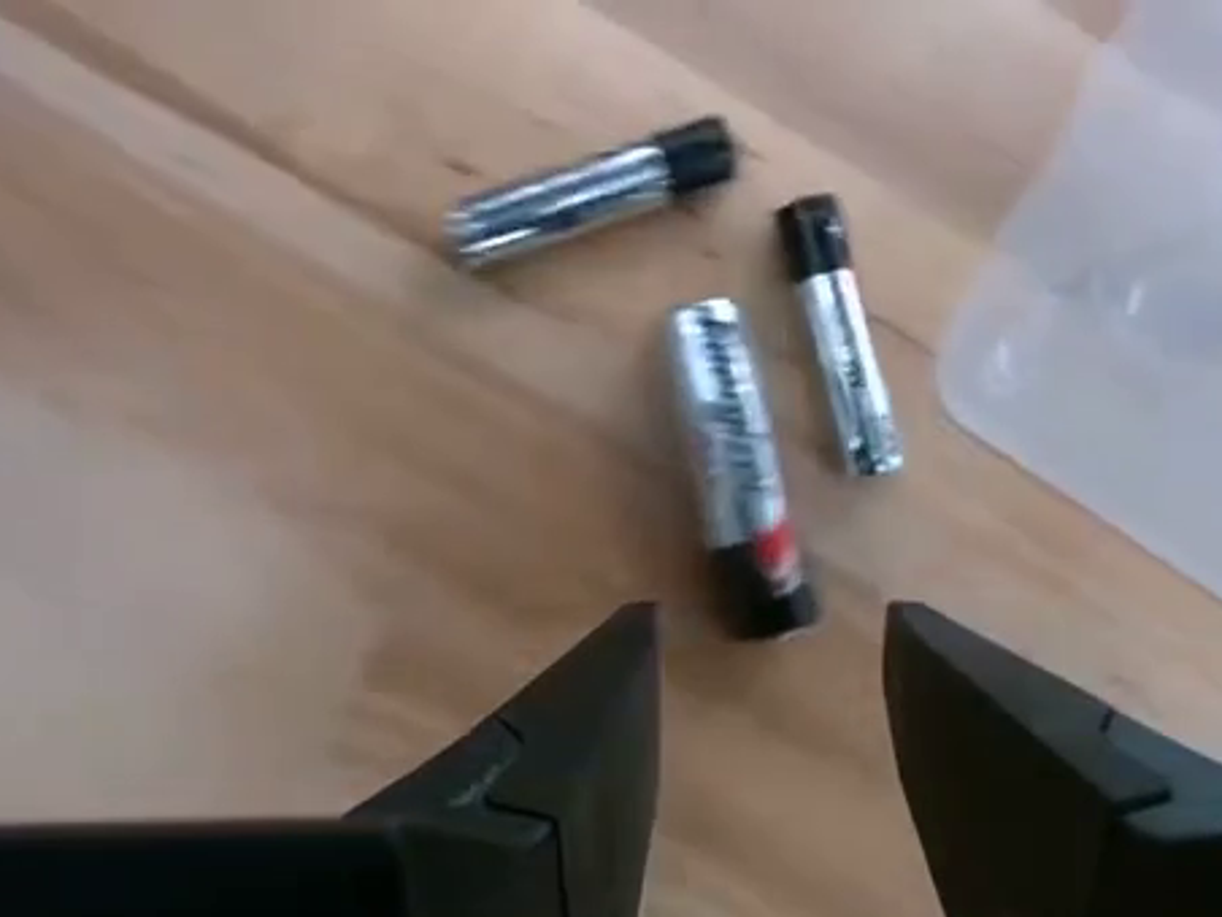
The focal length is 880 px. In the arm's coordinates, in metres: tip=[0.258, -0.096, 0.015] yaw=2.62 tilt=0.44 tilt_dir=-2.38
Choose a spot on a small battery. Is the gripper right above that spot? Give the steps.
Small battery: pixel (769, 599)
Going straight down, the gripper lands at: (753, 623)
Offset right in the image ≈ 0.002 m
Offset up in the image ≈ 0.004 m
Image right, in the arm's axes = (cos(yaw), sin(yaw)) = (cos(2.62), sin(2.62)) = (-0.867, 0.498)
Image up, in the arm's axes = (-sin(yaw), cos(yaw)) = (-0.498, -0.867)
Move = offset right × image right + offset up × image up = 0.002 × (-0.867, 0.498) + 0.004 × (-0.498, -0.867) = (-0.004, -0.002) m
New position = tip + move = (0.258, -0.096) + (-0.004, -0.002) = (0.254, -0.098) m
Distance to move = √((-0.004)² + (-0.002)²) = 0.004 m
Lined up (within 0.02 m)? 0.004 < 0.02, so yes
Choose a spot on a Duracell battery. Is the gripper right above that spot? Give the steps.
Duracell battery: pixel (647, 174)
Going straight down, the gripper lands at: (753, 623)
Offset right in the image ≈ -0.017 m
Offset up in the image ≈ 0.068 m
Image right, in the arm's axes = (cos(yaw), sin(yaw)) = (cos(2.62), sin(2.62)) = (-0.867, 0.498)
Image up, in the arm's axes = (-sin(yaw), cos(yaw)) = (-0.498, -0.867)
Move = offset right × image right + offset up × image up = -0.017 × (-0.867, 0.498) + 0.068 × (-0.498, -0.867) = (-0.019, -0.067) m
New position = tip + move = (0.258, -0.096) + (-0.019, -0.067) = (0.239, -0.163) m
Distance to move = √((-0.019)² + (-0.067)²) = 0.070 m
Lined up (within 0.02 m)? 0.070 ≥ 0.02, so no
